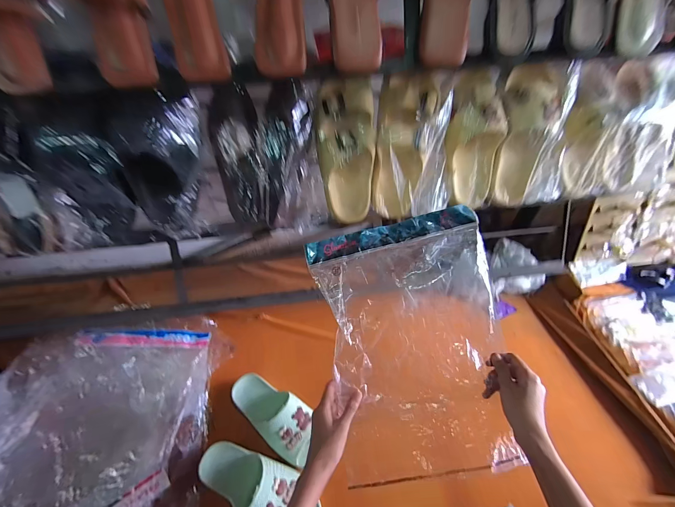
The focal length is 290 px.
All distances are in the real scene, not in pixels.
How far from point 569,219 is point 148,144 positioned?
0.939 m

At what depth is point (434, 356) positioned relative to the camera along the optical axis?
441mm

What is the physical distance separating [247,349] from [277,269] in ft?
0.895

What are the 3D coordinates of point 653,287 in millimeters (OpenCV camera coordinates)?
(879, 94, 796)

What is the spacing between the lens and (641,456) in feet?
1.813

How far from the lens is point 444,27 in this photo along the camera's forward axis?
14.77 inches

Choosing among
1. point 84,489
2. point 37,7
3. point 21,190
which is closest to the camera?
point 37,7

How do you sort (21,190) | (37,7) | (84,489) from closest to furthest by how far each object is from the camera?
(37,7), (21,190), (84,489)

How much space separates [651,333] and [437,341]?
699 mm

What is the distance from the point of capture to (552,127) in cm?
46.9

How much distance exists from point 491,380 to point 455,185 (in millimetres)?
328

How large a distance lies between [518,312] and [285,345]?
64.1cm

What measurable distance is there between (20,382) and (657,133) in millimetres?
1320

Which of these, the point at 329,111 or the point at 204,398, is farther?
the point at 204,398

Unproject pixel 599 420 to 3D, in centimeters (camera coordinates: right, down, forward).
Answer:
(55.1, 35.1, 60.2)

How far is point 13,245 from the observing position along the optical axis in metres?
0.474

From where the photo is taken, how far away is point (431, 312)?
17.55 inches

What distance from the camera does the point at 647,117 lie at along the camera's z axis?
19.21 inches

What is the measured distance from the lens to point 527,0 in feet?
1.179

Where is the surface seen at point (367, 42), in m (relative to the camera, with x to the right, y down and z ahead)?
(0.038, -0.267, 0.362)

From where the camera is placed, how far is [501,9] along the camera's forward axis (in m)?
0.362

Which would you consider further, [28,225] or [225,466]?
[225,466]

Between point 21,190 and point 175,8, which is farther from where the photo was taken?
point 21,190
